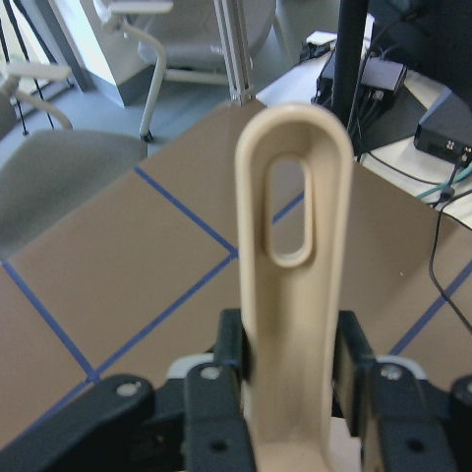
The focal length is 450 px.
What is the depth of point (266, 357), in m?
0.161
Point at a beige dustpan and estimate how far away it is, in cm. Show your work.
Position in the image: (289, 290)
Opposite edges: (241, 288), (339, 288)
Span in the image = 339 - 241 = 98 px
Actual span ≈ 3.0 cm
Distance = focal length * actual span / span in the image = 450 * 3.0 / 98 = 13.8 cm
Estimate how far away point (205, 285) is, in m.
0.632
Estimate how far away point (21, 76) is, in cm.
125.7
